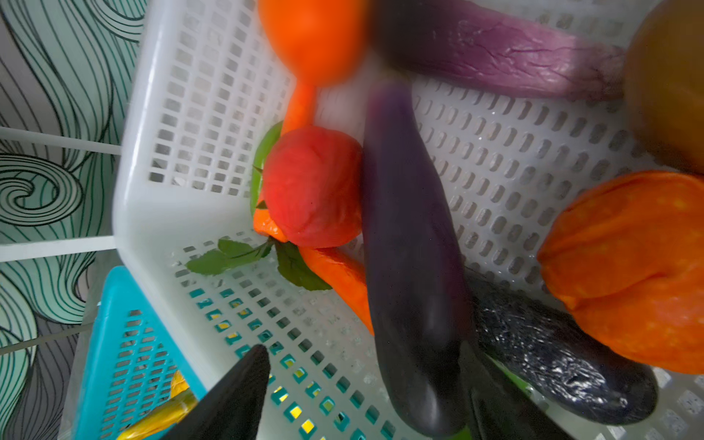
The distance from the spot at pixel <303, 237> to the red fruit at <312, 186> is 3 cm.
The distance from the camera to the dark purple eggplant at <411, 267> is 10 cm.
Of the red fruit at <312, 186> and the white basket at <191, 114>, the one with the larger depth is the white basket.
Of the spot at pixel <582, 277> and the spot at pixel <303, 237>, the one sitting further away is the spot at pixel <303, 237>.
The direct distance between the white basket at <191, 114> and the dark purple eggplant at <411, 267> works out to 19 cm.
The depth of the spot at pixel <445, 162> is 17 cm.
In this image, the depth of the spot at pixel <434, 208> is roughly 11 cm.
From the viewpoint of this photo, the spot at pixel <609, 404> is 10 cm away.
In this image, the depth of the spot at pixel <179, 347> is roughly 14 cm.
